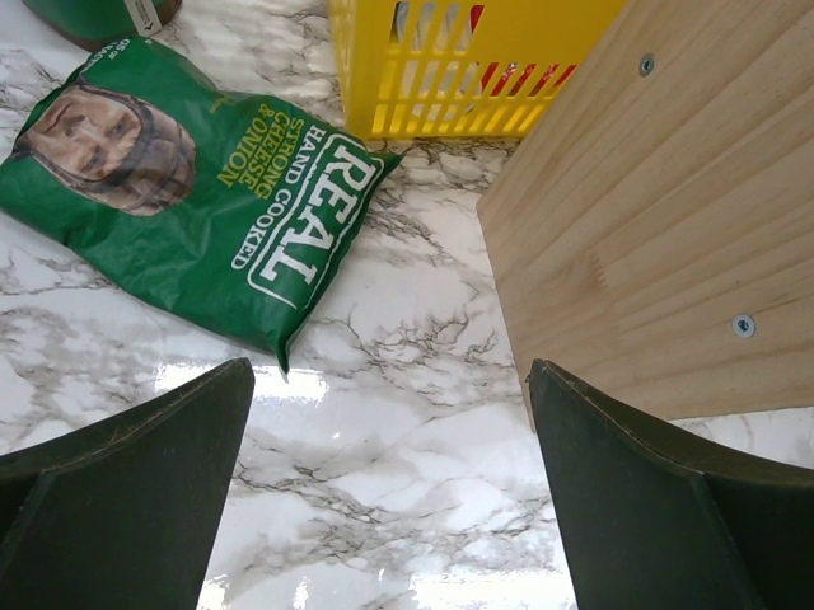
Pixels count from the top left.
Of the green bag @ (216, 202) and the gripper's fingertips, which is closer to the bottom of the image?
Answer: the gripper's fingertips
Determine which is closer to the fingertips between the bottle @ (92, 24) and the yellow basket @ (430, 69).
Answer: yellow basket
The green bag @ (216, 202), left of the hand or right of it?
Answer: left
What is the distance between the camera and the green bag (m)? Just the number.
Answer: 0.348
